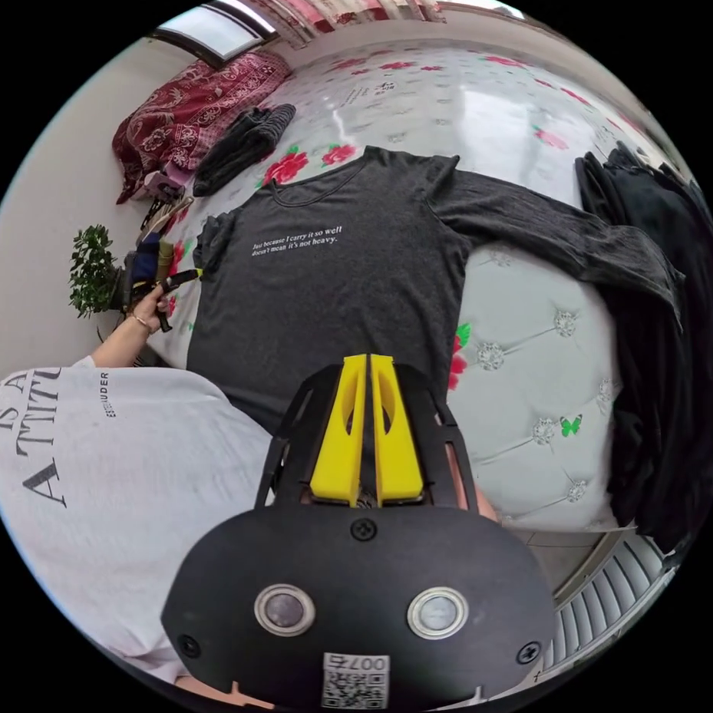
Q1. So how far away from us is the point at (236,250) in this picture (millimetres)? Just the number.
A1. 474

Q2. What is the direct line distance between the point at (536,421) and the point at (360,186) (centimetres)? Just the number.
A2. 52.7

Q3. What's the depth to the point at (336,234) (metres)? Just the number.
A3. 0.371

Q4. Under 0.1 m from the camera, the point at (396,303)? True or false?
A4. false

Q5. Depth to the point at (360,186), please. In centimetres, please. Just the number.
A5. 36.7

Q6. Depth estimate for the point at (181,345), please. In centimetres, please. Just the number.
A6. 54.3

